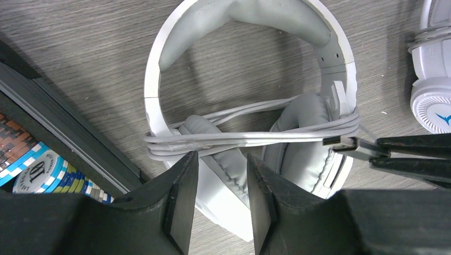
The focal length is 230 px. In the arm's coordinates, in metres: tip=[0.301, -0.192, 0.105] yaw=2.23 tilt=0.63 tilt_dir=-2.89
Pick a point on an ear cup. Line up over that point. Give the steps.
Ear cup: at (227, 162)
Going straight down, the gripper lands at: (219, 152)
Gap right in the picture ≈ 0.006 m
Gap up in the picture ≈ -0.007 m
Picture right, in the arm's axes = (cos(yaw), sin(yaw)) = (cos(2.23), sin(2.23)) = (-0.612, 0.790)
Picture up, in the arm's axes = (-sin(yaw), cos(yaw)) = (-0.790, -0.612)
Move = gap right * picture right + gap up * picture up = 0.006 * (-0.612, 0.790) + (-0.007) * (-0.790, -0.612) = (0.002, 0.009) m
Target = tip + move = (0.301, -0.192) + (0.002, 0.009) = (0.303, -0.183) m
Length of the move = sqrt(0.002^2 + 0.009^2) = 0.009 m
Lined up before moving (within 0.02 m)? 0.009 < 0.02, so yes
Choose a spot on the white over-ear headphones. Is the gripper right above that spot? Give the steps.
White over-ear headphones: at (320, 115)
Going straight down, the gripper lands at: (219, 152)
Gap right in the picture ≈ 0.081 m
Gap up in the picture ≈ 0.020 m
Picture right, in the arm's axes = (cos(yaw), sin(yaw)) = (cos(2.23), sin(2.23)) = (-0.612, 0.790)
Picture up, in the arm's axes = (-sin(yaw), cos(yaw)) = (-0.790, -0.612)
Move = gap right * picture right + gap up * picture up = 0.081 * (-0.612, 0.790) + 0.020 * (-0.790, -0.612) = (-0.065, 0.052) m
Target = tip + move = (0.301, -0.192) + (-0.065, 0.052) = (0.236, -0.140) m
Length of the move = sqrt((-0.065)^2 + 0.052^2) = 0.083 m
Lined up (within 0.02 m)? 0.083 >= 0.02, so no
